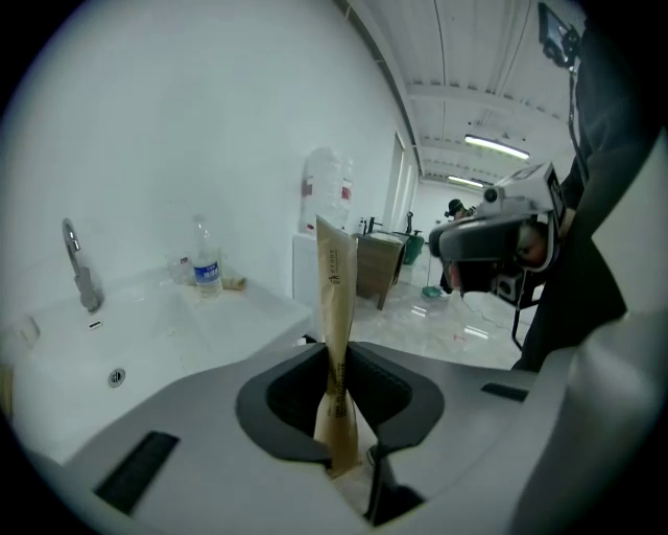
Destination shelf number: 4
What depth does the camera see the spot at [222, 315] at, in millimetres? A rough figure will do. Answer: 338 mm
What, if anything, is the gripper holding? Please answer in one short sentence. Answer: The gripper is holding a long, narrow, tan item with dark printing on it.
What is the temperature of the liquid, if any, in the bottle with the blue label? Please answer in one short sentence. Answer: The temperature cannot be determined from the photo.
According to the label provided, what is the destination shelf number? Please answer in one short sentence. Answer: The destination shelf number is 4.
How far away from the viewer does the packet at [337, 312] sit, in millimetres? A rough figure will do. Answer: 101 mm
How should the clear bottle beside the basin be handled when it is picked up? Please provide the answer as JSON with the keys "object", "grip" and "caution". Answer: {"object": "clear bottle with a blue label", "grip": "hold gently around the body and keep it upright", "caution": "avoid squeezing it hard, as it may deform or spill"}
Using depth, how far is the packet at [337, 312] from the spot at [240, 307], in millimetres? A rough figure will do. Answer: 379 mm
